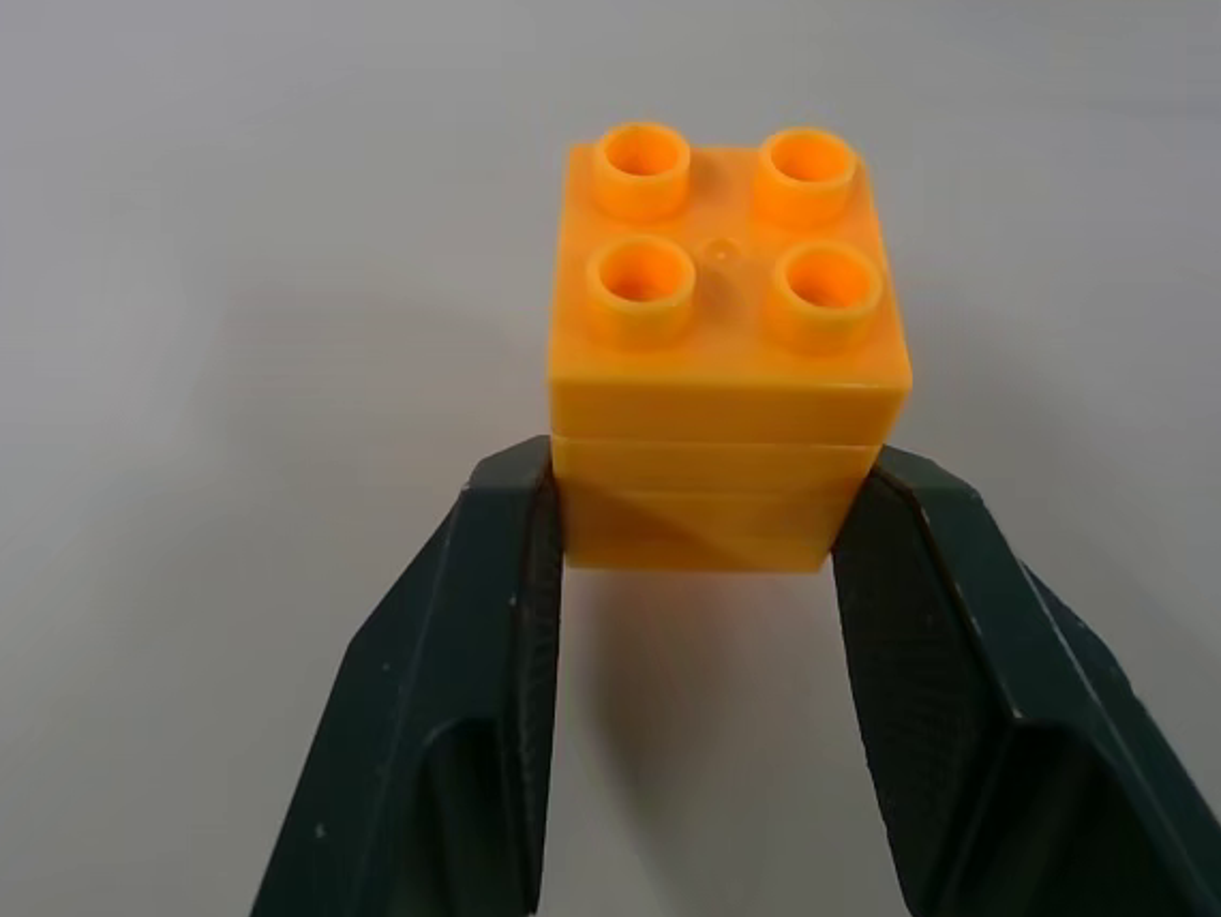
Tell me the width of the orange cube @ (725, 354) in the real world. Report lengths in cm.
~3.2 centimetres.

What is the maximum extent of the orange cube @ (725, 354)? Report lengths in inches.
~1.9 inches.

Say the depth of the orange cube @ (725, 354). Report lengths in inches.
~3.0 inches.

